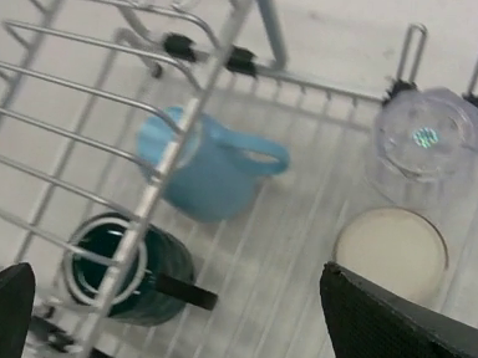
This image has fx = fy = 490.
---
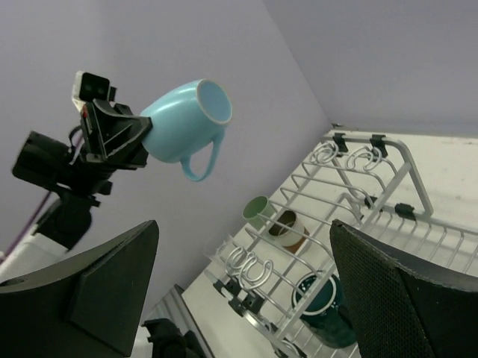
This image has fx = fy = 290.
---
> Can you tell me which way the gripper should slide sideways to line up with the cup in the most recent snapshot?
Right
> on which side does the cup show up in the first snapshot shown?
Left
